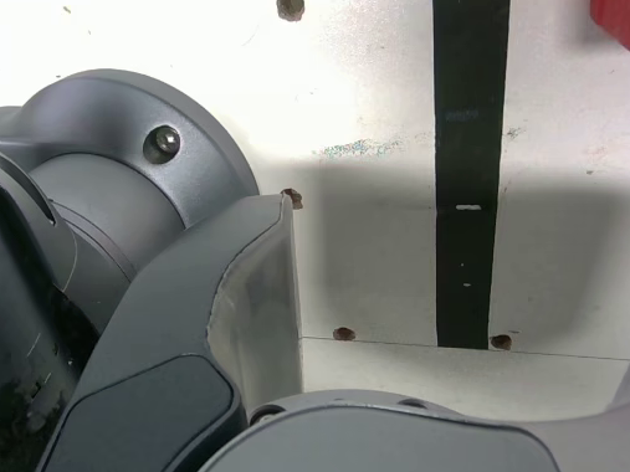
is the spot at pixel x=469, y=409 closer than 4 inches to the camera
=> nope
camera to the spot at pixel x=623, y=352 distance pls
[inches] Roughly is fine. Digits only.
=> 8
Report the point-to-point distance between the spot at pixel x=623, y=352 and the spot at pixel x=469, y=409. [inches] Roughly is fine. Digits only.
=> 3
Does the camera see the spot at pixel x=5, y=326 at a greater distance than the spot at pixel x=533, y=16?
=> nope
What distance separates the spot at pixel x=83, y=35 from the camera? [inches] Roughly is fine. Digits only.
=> 6
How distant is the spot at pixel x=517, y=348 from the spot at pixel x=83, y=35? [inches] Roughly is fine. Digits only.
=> 8
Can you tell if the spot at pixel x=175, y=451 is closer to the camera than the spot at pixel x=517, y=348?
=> yep
